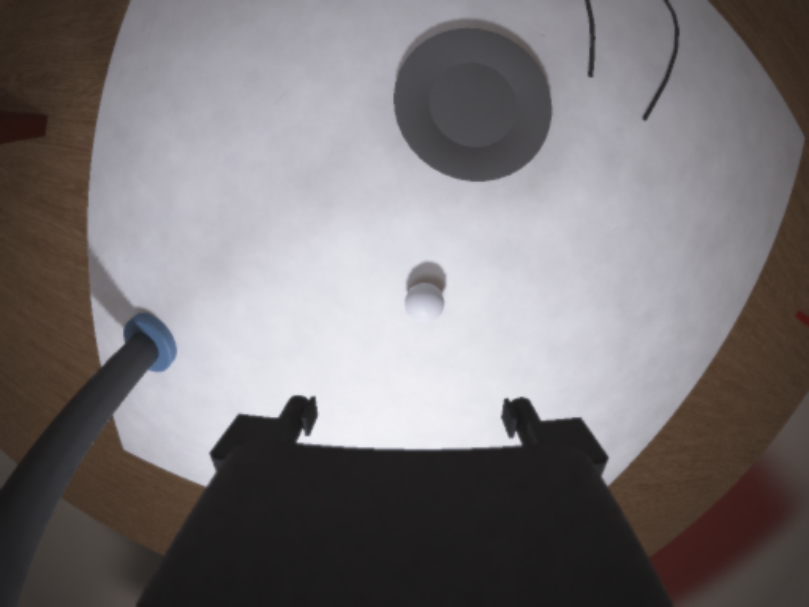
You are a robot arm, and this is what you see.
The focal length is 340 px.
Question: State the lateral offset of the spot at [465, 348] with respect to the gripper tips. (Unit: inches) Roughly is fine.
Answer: right by 3

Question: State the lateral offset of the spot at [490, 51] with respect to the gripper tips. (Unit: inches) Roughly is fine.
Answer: right by 3

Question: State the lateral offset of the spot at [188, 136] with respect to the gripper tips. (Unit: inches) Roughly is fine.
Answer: left by 9

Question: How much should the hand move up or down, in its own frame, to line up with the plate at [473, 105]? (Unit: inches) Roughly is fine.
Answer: up by 7

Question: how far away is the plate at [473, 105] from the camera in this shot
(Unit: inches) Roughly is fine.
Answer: 12

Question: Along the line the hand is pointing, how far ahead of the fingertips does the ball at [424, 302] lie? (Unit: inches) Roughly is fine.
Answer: 9

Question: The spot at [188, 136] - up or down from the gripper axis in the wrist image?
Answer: up

